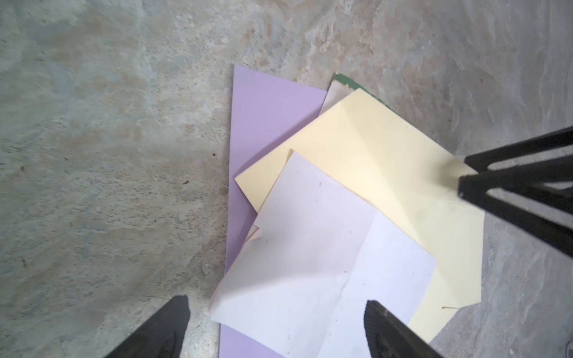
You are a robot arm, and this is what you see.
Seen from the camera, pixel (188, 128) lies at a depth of 6in.
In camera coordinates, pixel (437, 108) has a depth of 10in.
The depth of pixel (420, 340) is 3in.
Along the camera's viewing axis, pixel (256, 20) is 7in out.
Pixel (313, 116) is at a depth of 7in.
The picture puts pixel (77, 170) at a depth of 5in.
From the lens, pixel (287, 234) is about 6in away.
